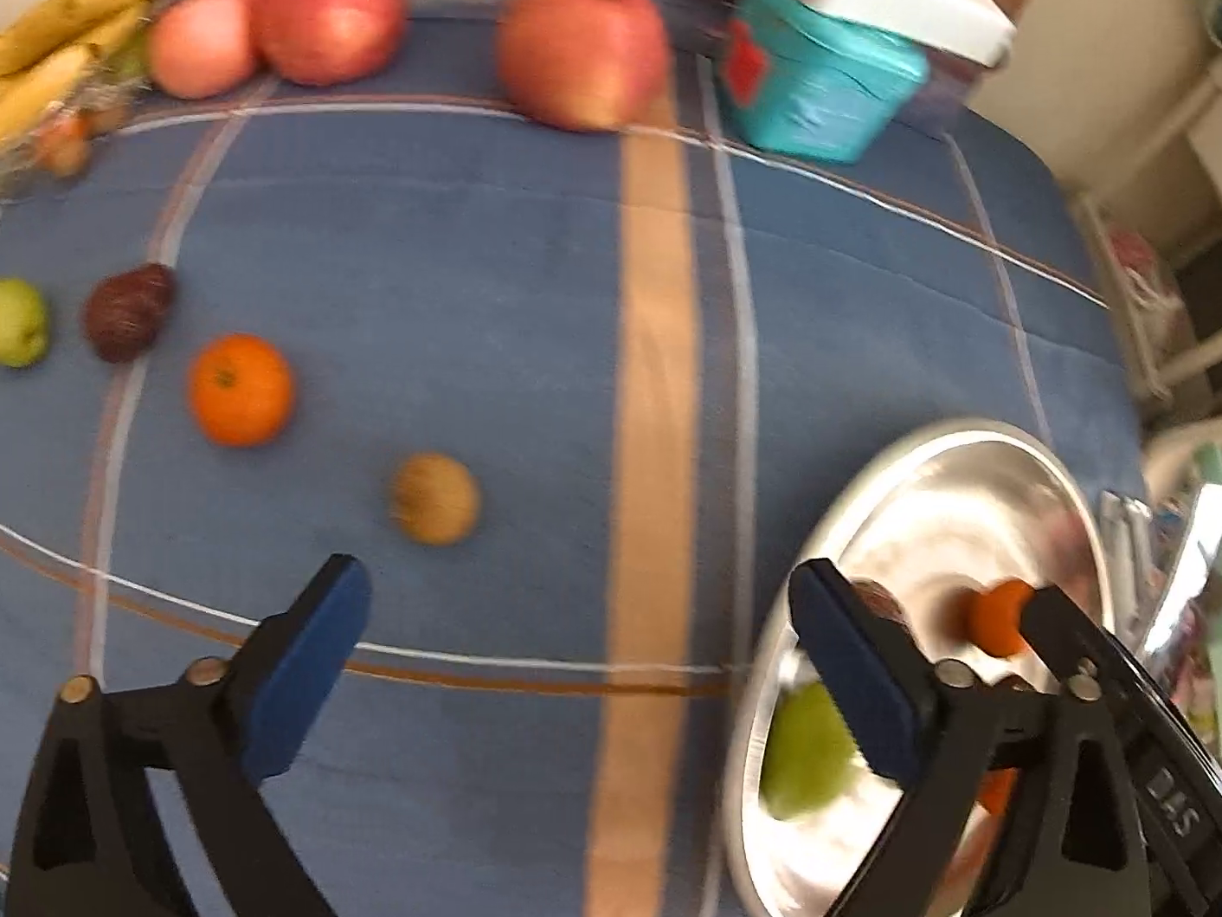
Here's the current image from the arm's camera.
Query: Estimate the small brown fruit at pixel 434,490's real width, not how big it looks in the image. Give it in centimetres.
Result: 2.6 centimetres
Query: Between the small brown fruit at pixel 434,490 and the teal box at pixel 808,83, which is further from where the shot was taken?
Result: the teal box
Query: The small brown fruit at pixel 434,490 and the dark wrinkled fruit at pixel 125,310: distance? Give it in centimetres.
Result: 14.2 centimetres
